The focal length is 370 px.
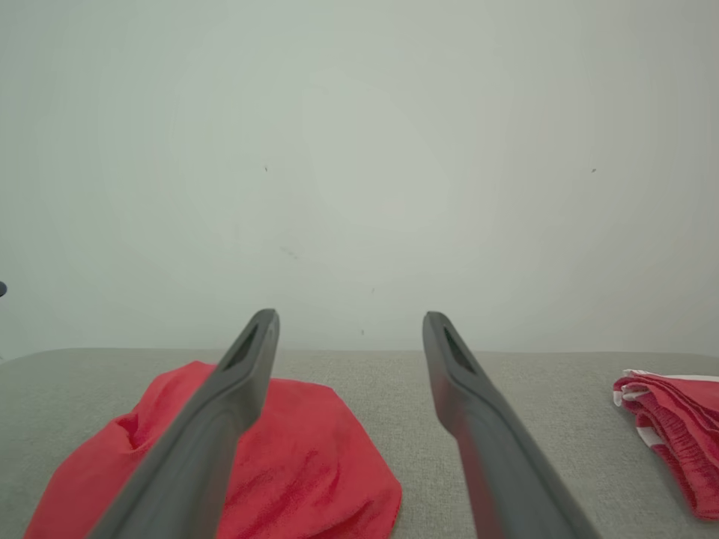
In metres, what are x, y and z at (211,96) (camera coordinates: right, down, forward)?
(-0.269, -0.315, 0.658)

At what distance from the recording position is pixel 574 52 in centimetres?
56.1

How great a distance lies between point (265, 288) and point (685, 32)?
82.3 centimetres

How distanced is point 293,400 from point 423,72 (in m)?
0.553

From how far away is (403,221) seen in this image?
26.58 inches

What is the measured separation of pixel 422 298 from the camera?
71.5 cm

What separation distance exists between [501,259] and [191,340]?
67.9 cm

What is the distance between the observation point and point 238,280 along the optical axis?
761 mm

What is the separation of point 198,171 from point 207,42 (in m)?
0.225

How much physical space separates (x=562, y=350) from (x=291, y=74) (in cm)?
71.1

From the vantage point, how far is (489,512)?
0.062 metres

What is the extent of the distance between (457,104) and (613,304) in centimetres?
45.4

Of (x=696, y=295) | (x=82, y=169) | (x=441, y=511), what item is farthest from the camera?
(x=82, y=169)

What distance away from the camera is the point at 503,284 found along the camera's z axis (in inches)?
26.92

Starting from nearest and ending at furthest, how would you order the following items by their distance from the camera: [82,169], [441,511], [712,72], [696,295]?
1. [441,511]
2. [712,72]
3. [696,295]
4. [82,169]

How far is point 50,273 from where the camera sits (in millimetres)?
828

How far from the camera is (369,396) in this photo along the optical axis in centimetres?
36.7

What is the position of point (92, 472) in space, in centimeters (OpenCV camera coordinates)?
(-13.5, 10.3, 18.0)

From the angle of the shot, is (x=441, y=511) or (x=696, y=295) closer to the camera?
(x=441, y=511)

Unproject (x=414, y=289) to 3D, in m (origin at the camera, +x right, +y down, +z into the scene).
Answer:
(0.106, 0.039, 0.712)

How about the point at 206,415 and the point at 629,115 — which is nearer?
the point at 206,415

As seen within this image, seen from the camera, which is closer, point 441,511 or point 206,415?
point 206,415

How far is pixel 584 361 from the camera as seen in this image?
1.359 ft
